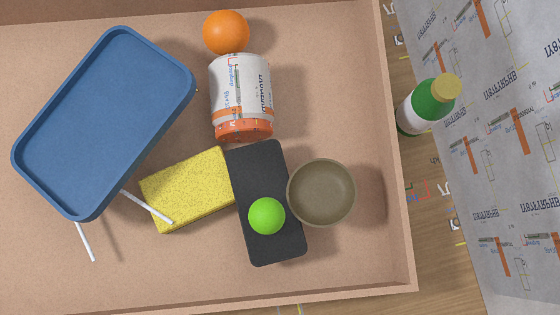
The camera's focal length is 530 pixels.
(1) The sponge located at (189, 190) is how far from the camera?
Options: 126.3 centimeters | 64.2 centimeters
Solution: 64.2 centimeters
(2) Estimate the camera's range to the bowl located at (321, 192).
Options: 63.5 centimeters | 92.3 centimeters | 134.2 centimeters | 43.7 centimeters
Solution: 63.5 centimeters
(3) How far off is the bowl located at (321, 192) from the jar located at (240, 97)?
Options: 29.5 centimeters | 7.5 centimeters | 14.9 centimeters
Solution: 14.9 centimeters
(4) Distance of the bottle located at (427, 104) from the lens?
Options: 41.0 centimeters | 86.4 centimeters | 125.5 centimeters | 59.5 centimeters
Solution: 59.5 centimeters
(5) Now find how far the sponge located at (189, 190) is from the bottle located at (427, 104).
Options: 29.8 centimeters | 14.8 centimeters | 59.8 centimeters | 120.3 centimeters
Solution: 29.8 centimeters
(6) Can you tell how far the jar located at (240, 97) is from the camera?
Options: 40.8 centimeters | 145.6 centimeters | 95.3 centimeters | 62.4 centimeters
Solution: 62.4 centimeters
